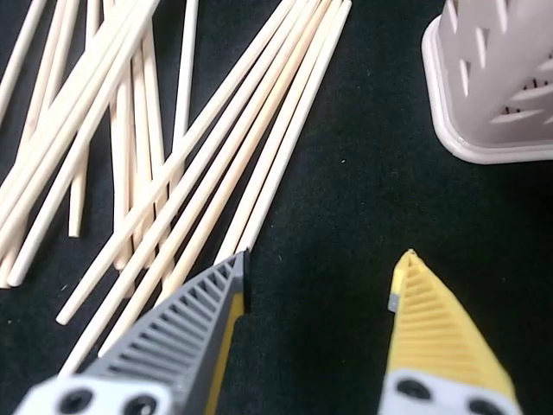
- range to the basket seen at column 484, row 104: 13.7 centimeters.
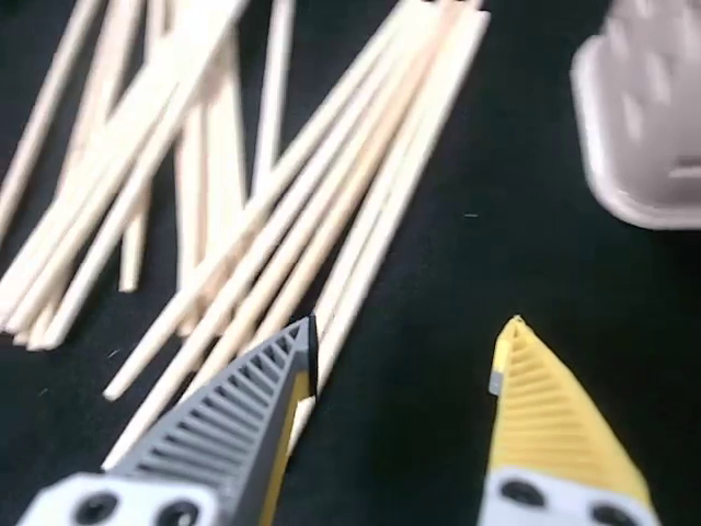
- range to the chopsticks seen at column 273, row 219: 16.7 centimeters.
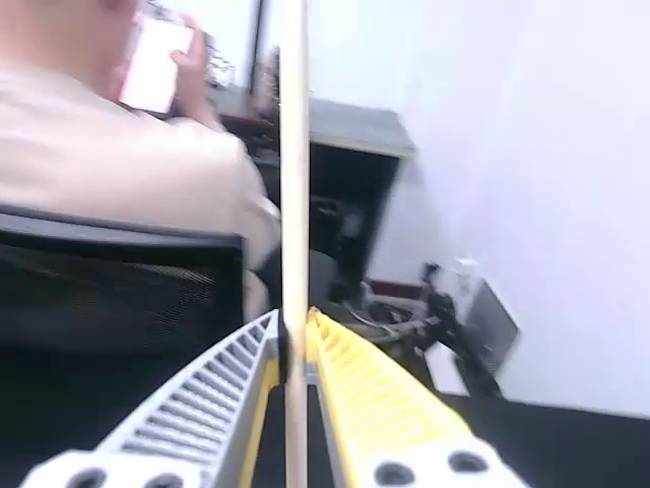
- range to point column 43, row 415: 41.7 centimeters.
